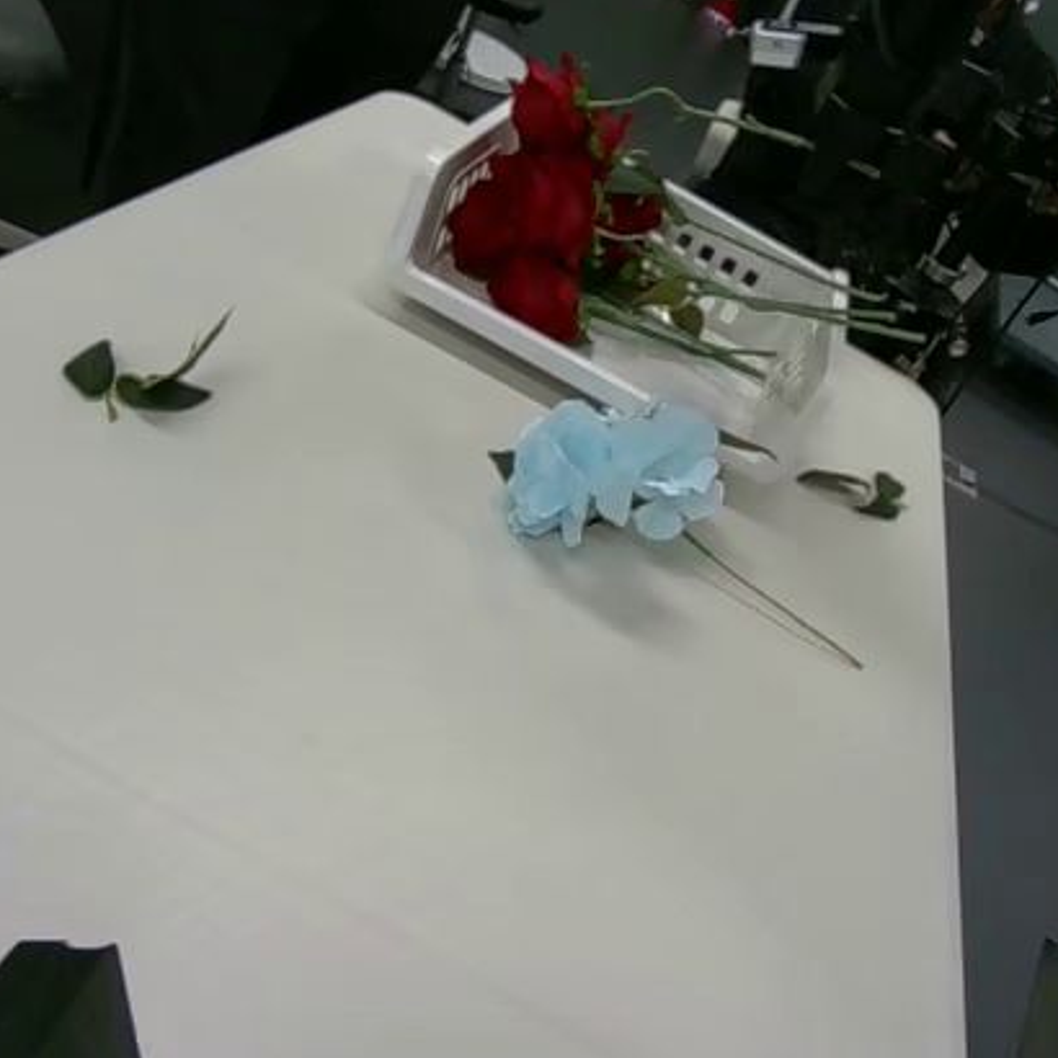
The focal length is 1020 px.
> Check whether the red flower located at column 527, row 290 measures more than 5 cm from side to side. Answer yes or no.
Yes.
